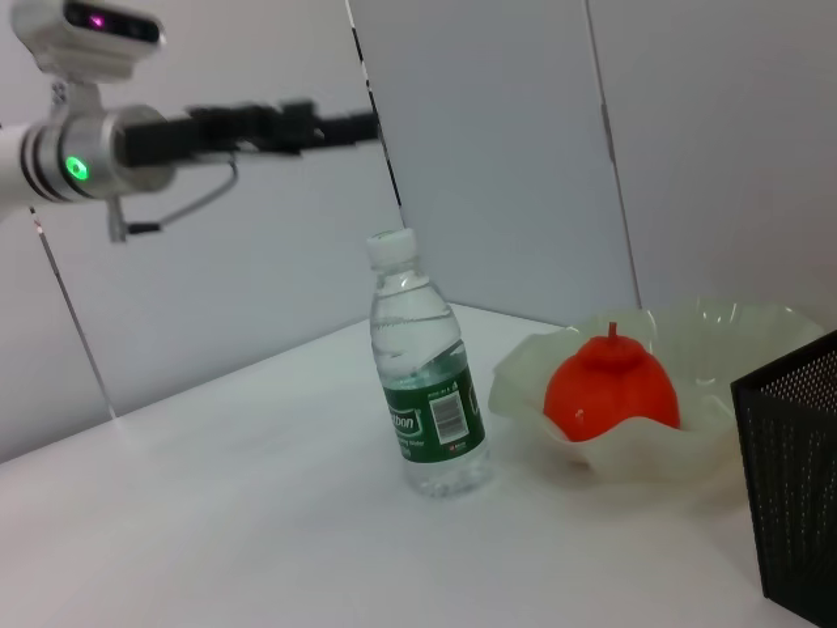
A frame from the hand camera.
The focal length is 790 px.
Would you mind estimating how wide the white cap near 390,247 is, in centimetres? A gripper closing on the white cap near 390,247 needs an opening of about 2 cm.
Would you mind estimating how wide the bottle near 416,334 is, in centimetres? A gripper closing on the bottle near 416,334 needs an opening of about 6 cm.
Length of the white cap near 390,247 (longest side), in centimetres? The real-world length of the white cap near 390,247 comes to approximately 3 cm.
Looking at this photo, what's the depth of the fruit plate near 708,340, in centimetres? The fruit plate near 708,340 sits 59 cm from the camera.
